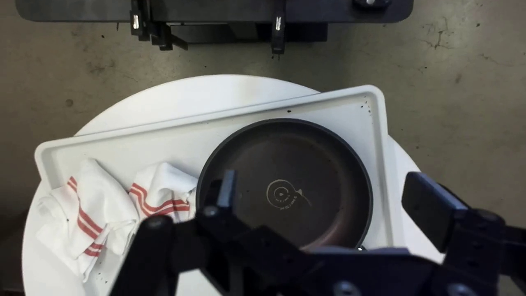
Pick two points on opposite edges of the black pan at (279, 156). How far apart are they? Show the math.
Actual size ≈ 29.2 cm
Opposite edges: (214, 150), (372, 210)
Size in the image = √((372 - 214)² + (210 - 150)²) = 169 px
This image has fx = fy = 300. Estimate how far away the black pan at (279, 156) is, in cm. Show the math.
Distance from the camera = focal length · actual size / size in the image = 300 · 29.2 / 169 = 51.8 cm
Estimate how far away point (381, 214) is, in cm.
57.1
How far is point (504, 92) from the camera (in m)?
1.246
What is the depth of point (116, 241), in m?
0.591
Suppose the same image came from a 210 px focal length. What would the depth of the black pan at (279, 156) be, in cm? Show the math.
Distance from the camera = focal length · actual size / size in the image = 210 · 29.2 / 169 = 36.3 cm
